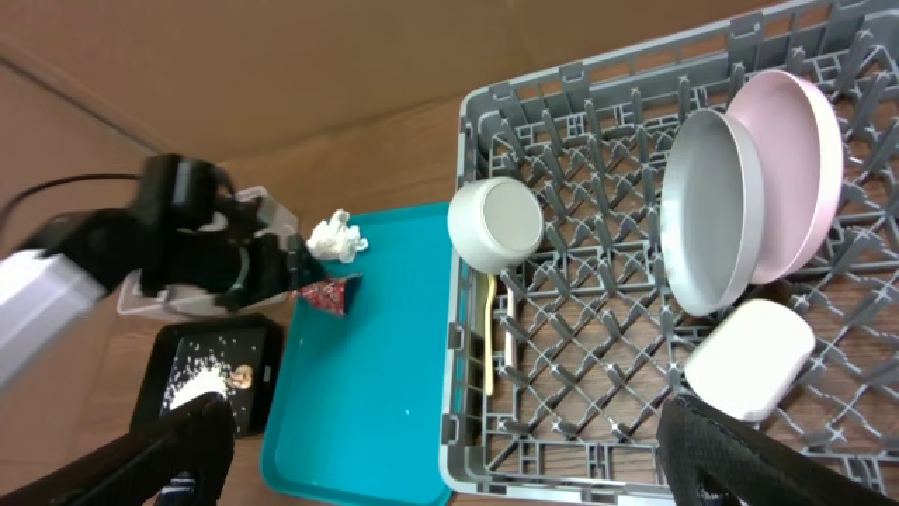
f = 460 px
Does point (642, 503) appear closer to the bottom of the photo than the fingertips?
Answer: yes
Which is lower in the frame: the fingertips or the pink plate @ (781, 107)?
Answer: the fingertips
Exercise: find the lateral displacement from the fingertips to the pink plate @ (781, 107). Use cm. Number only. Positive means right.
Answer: 28.2
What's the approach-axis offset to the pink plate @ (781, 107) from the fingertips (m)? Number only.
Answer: 0.329
